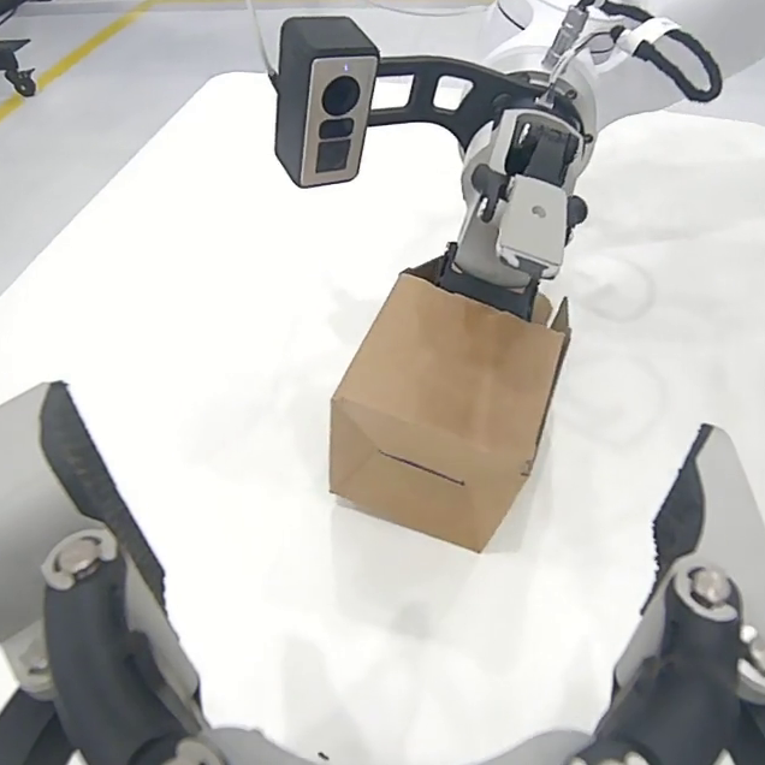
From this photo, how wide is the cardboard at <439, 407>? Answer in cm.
About 8.0 cm, judging by the image.
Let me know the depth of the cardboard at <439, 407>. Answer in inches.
9.0 in, roughly.
